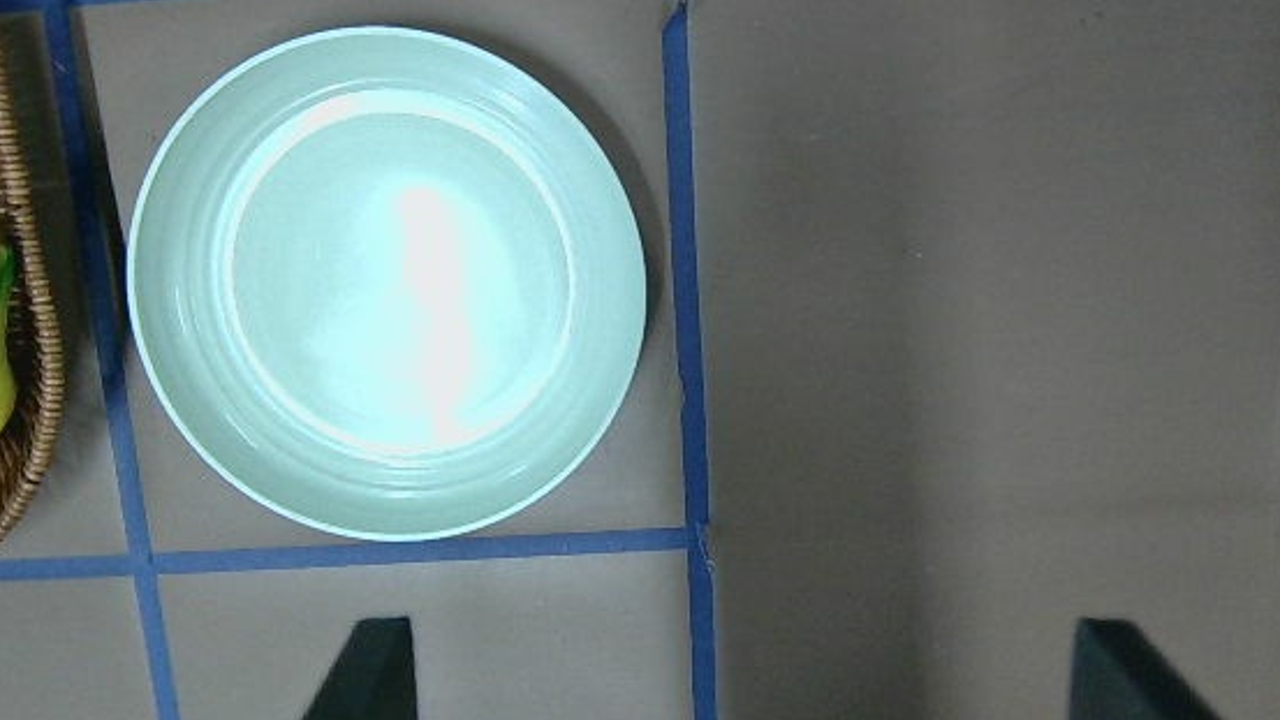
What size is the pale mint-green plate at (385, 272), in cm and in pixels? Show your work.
Real size: about 19.4 cm
Opposite edges: (128, 283), (644, 283)
Apparent size = 644 - 128 = 516 px
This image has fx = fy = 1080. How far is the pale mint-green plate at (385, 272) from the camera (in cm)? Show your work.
Depth = focal length * real size / apparent size = 1080 * 19.4 / 516 = 40.6 cm
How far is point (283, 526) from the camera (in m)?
0.456
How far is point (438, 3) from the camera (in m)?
0.408
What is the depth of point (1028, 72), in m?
0.411
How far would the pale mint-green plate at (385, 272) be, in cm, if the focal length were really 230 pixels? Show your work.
Depth = focal length * real size / apparent size = 230 * 19.4 / 516 = 8.6 cm
